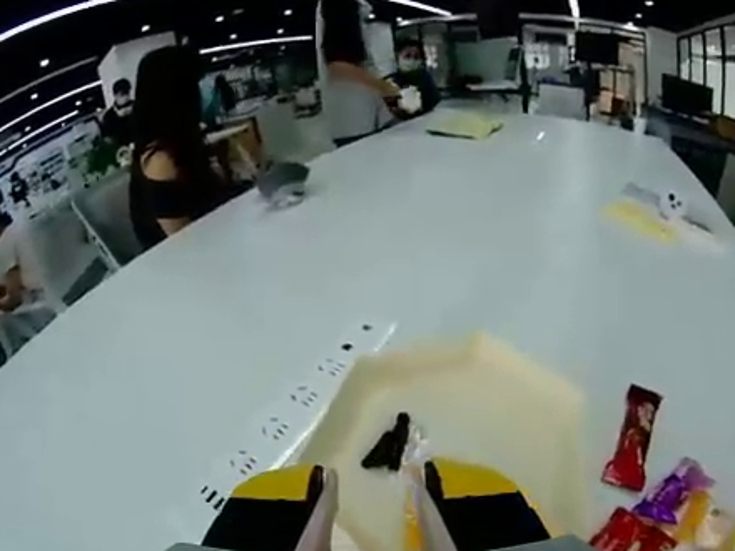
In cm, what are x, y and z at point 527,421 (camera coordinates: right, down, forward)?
(12.7, 11.4, 24.4)

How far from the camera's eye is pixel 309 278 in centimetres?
47.6

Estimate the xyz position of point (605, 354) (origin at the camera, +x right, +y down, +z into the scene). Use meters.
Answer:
(0.237, 0.075, 0.288)

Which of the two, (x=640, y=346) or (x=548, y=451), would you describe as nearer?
(x=548, y=451)

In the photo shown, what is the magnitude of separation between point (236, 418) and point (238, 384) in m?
0.042

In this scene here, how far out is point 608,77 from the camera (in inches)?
155.35

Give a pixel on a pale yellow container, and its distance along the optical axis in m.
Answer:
[523, 389], 0.260 m

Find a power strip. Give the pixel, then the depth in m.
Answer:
[298,398], 0.307 m

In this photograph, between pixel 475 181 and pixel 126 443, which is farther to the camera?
pixel 475 181

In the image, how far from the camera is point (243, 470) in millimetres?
246

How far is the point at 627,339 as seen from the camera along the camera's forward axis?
29.5 cm

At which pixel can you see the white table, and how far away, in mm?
(156, 389), 332 mm

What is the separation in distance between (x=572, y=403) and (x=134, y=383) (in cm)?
45.4

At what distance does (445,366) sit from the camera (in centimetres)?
29.5

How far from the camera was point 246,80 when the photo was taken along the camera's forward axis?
4.722 metres

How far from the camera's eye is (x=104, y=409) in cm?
30.8

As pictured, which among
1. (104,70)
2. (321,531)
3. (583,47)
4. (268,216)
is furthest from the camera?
(104,70)

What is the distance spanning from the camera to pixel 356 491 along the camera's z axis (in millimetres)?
216

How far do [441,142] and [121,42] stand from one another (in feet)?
17.138

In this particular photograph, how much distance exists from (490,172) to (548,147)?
360mm
